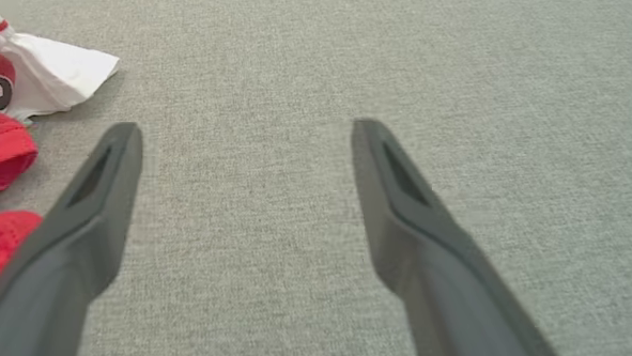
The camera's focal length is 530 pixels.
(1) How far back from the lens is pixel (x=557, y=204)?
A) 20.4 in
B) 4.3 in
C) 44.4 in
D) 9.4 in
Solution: D
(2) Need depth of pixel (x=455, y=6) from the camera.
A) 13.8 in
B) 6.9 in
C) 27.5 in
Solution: A
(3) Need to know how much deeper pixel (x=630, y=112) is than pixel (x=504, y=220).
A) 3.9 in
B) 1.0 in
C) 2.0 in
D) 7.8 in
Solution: C
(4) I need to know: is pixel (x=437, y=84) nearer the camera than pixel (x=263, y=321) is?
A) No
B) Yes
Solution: A
